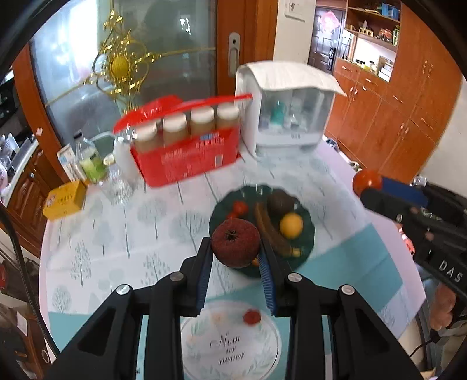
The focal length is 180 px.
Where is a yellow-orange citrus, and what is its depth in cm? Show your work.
Pixel: (291, 225)
Opposite edges: (291, 212), (291, 239)
Size in pixels = 239 - 212 = 27 px
Physical size ~ 5.8 cm
Depth = focal length * physical size / size in pixels = 180 * 5.8 / 27 = 38.7 cm
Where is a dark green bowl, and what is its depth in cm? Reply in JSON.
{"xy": [306, 213], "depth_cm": 41.1}
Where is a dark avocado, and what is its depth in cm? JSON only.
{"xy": [281, 200], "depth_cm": 39.7}
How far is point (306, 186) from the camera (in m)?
0.499
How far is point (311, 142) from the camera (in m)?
0.510
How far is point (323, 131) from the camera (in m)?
0.496
